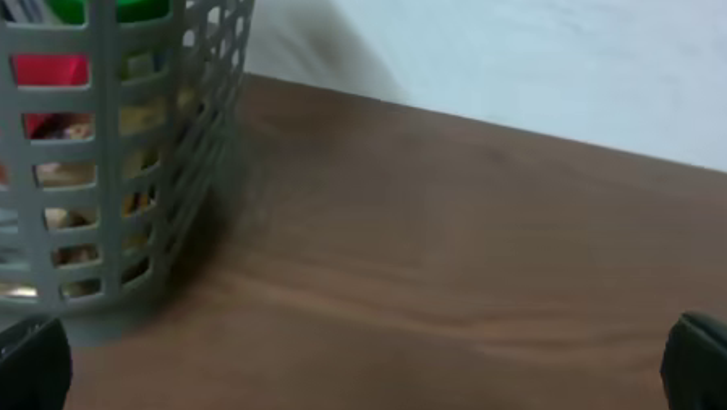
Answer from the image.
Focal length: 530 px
Between the spot at pixel (497, 318) and the spot at pixel (73, 339), what's closest to the camera?
(a) the spot at pixel (73, 339)
(b) the spot at pixel (497, 318)
(a)
Check which of the spot at pixel (590, 240) and the spot at pixel (31, 159) is farther from the camera.
(a) the spot at pixel (31, 159)
(b) the spot at pixel (590, 240)
(b)
What depth would a depth sensor at the camera report for the spot at pixel (391, 376)?
(a) 17 centimeters
(b) 31 centimeters
(b)
